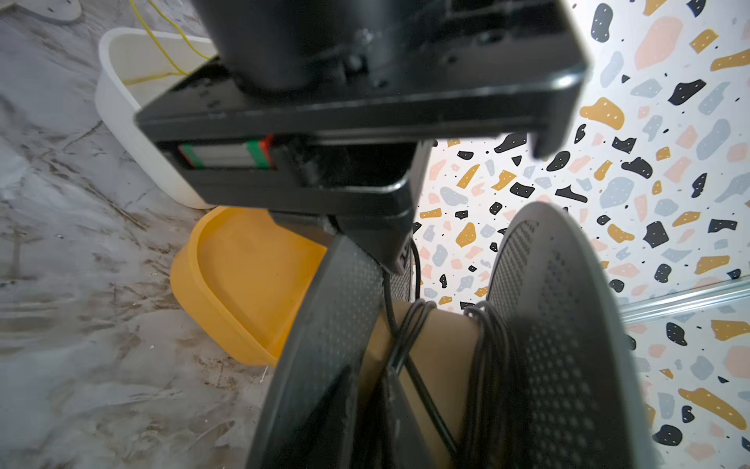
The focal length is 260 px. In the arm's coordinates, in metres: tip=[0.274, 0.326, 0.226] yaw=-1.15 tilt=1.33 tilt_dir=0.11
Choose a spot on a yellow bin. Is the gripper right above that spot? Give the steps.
Yellow bin: pixel (246, 266)
Where the gripper would land: (143, 434)
Error right in the picture: about 0.031 m
Error up in the picture: about 0.155 m
Picture right, in the arm's axes = (cos(yaw), sin(yaw)) = (cos(-1.15), sin(-1.15)) = (0.408, -0.913)
Picture up, in the arm's axes = (-sin(yaw), cos(yaw)) = (0.913, 0.408)
Move = error right * picture right + error up * picture up = 0.031 * (0.408, -0.913) + 0.155 * (0.913, 0.408) = (0.154, 0.035) m
Target = tip + move = (0.274, 0.326) + (0.154, 0.035) = (0.428, 0.361) m
Distance to move = sqrt(0.154^2 + 0.035^2) = 0.158 m
Lined up (within 0.02 m)? 0.158 >= 0.02, so no
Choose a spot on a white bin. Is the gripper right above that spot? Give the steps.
White bin: pixel (131, 57)
Where the gripper would land: (143, 434)
Error right in the picture: about -0.155 m
Error up in the picture: about 0.263 m
Picture right, in the arm's axes = (cos(yaw), sin(yaw)) = (cos(-1.15), sin(-1.15)) = (0.408, -0.913)
Picture up, in the arm's axes = (-sin(yaw), cos(yaw)) = (0.913, 0.408)
Move = error right * picture right + error up * picture up = -0.155 * (0.408, -0.913) + 0.263 * (0.913, 0.408) = (0.177, 0.249) m
Target = tip + move = (0.274, 0.326) + (0.177, 0.249) = (0.451, 0.575) m
Distance to move = sqrt(0.177^2 + 0.249^2) = 0.305 m
Lined up (within 0.02 m)? 0.305 >= 0.02, so no
